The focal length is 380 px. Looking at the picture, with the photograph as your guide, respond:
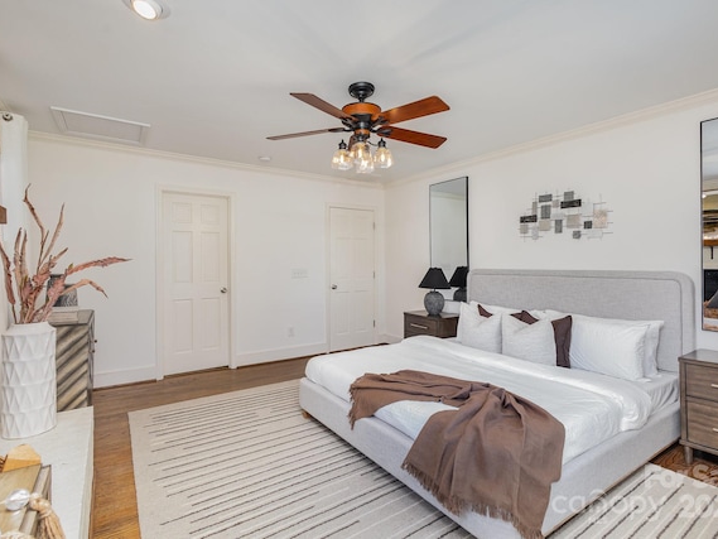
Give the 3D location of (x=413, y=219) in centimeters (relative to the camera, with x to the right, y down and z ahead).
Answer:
(77, -71, 536)

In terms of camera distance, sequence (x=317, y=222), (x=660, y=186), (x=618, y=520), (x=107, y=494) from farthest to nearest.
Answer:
(x=317, y=222) → (x=660, y=186) → (x=107, y=494) → (x=618, y=520)

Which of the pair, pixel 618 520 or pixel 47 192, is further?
pixel 47 192

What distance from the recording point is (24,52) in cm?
229

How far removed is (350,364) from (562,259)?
2.25 metres

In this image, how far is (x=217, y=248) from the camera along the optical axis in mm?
4743

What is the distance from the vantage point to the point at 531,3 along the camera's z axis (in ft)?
5.86

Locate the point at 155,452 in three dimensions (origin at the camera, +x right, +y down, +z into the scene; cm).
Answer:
(-140, 126, 268)

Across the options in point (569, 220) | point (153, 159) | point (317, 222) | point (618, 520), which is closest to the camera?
point (618, 520)

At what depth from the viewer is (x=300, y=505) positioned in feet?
6.81

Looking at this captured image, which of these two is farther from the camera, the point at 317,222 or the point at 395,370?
the point at 317,222

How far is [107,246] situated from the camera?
4.02m

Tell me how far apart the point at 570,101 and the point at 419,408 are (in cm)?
252

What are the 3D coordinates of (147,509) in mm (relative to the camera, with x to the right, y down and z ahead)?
(-1127, 1279, 2071)

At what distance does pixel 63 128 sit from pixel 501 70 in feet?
12.2

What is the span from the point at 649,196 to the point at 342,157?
2483 mm

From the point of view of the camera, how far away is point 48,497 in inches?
54.2

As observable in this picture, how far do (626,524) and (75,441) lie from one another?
270cm

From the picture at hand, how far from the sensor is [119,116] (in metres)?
3.26

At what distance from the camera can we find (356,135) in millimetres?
2431

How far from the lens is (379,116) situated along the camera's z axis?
2.35m

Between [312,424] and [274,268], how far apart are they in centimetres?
242

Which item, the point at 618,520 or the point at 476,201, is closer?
the point at 618,520
